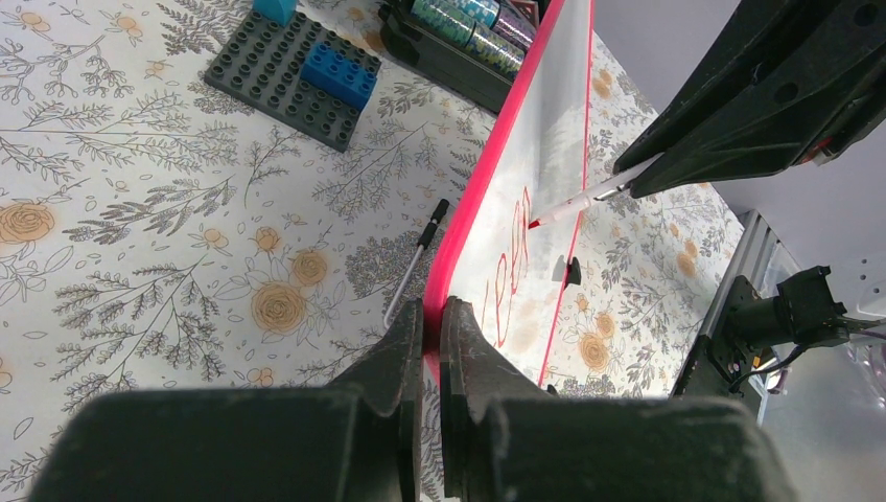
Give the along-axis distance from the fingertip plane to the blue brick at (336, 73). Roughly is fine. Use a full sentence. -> The along-axis distance from the fingertips to the blue brick at (336, 73) works out to 308 millimeters.
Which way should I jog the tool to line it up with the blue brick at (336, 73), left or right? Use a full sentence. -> To reach the blue brick at (336, 73), the hand has to go left.
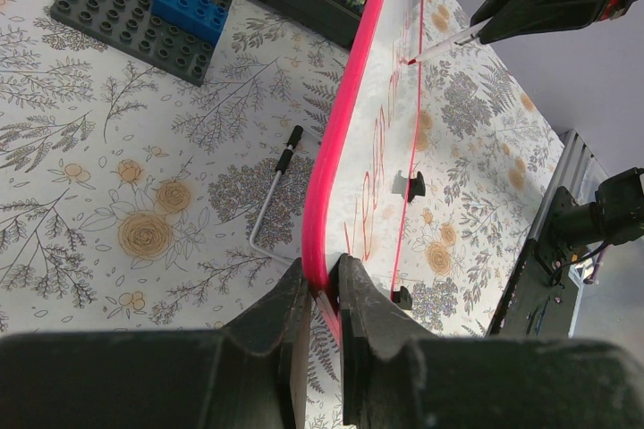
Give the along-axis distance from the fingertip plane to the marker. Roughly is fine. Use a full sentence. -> The along-axis distance from the fingertips to the marker works out to 218 millimeters.
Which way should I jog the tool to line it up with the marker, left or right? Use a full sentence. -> To reach the marker, the hand has to go right.
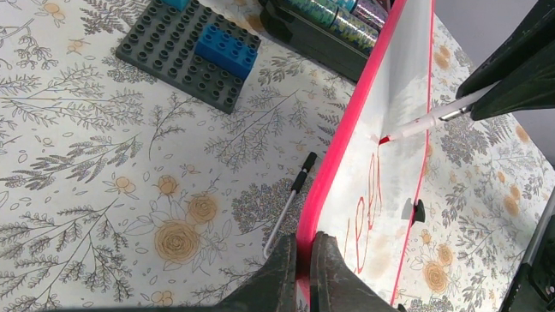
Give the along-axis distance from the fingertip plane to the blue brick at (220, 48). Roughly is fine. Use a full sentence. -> The along-axis distance from the fingertips to the blue brick at (220, 48) works out to 304 millimeters.
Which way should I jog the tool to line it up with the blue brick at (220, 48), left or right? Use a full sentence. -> To reach the blue brick at (220, 48), the hand has to go left.
